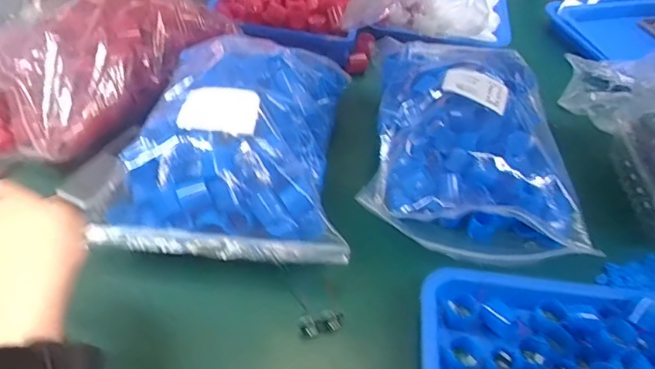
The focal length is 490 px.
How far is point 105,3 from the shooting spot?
2.226 feet

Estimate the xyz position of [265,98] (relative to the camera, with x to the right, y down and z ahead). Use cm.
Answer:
(-6.9, -9.5, 54.7)

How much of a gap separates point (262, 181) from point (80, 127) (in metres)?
0.266

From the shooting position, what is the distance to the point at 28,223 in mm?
357

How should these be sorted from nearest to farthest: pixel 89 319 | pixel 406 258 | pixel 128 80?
pixel 89 319
pixel 406 258
pixel 128 80

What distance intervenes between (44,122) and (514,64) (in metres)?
0.600

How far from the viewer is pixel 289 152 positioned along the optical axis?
0.521 meters

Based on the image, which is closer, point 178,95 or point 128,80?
point 178,95

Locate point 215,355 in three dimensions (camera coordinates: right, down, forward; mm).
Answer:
(-107, 164, 469)

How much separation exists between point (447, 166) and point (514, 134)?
0.306 ft

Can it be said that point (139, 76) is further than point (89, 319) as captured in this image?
Yes

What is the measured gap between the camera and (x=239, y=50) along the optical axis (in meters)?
0.607

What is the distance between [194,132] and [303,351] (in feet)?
0.814

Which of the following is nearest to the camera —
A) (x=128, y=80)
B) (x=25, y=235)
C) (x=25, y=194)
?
(x=25, y=235)

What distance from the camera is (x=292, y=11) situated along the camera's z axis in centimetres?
76.2

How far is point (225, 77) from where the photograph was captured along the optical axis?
568mm

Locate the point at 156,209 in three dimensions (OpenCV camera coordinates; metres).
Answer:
(-0.179, 0.026, 0.518)

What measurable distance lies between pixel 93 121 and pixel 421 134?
40.6cm

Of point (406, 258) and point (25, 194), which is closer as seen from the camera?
point (25, 194)

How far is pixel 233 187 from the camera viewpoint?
1.652ft

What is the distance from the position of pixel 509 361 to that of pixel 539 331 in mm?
59

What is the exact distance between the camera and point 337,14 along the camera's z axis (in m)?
0.759

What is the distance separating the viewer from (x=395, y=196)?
1.943 feet
